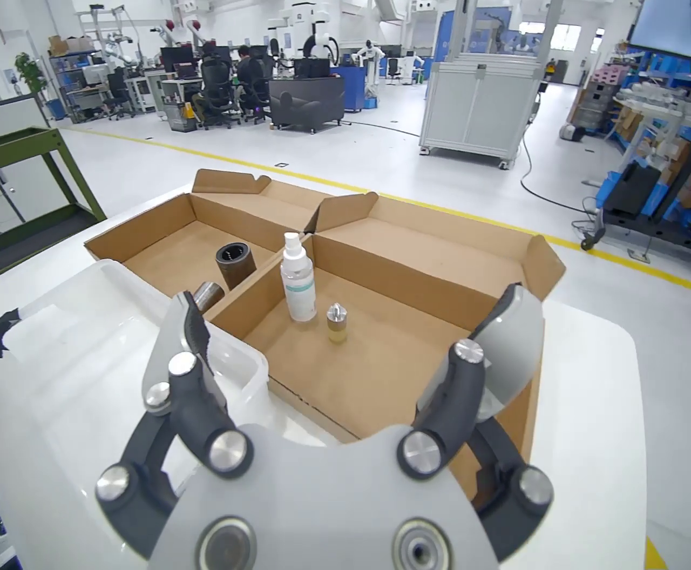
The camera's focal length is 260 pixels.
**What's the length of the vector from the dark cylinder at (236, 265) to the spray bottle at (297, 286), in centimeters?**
Around 11.3 cm.

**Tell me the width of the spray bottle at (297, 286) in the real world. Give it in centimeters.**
roughly 3.8 cm

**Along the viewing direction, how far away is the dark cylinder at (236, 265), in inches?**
14.4 in.

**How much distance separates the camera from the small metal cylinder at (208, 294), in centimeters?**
Depth: 35.4 cm.

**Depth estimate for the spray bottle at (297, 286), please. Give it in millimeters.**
It's about 313 mm away.

